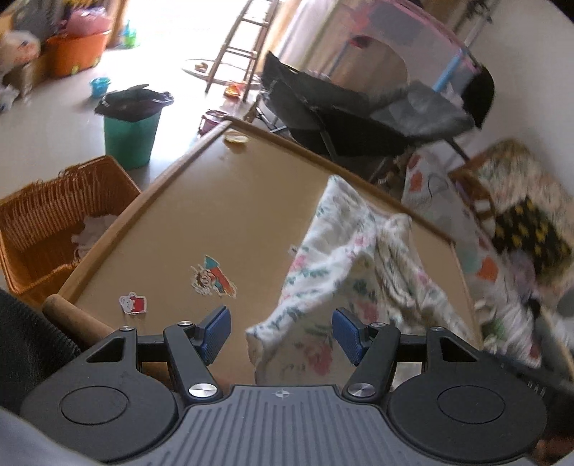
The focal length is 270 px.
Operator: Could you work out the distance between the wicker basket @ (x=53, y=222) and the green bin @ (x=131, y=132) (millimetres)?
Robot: The green bin @ (x=131, y=132) lies at a distance from the wicker basket @ (x=53, y=222) of about 383 millimetres.
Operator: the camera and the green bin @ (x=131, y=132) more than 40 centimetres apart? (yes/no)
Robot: yes
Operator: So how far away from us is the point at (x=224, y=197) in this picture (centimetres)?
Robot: Looking through the camera, the point at (x=224, y=197) is about 27.5 centimetres away.
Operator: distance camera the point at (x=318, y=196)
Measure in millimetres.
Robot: Relative to the camera, the point at (x=318, y=196) sits at a depth of 354 millimetres.
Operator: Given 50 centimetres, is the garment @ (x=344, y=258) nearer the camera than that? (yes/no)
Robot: yes
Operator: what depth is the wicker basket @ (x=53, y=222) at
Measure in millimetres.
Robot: From the viewpoint of this photo, the wicker basket @ (x=53, y=222) is 540 millimetres away.
